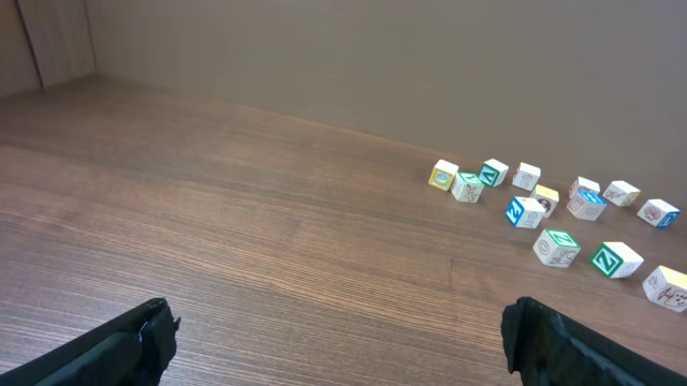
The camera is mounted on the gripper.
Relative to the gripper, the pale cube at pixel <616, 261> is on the right.
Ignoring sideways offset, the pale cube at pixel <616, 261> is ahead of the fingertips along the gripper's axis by 24.5 cm.
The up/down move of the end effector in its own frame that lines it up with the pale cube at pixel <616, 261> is 16.6 cm down.
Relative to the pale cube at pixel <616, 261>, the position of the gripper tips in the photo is lower.
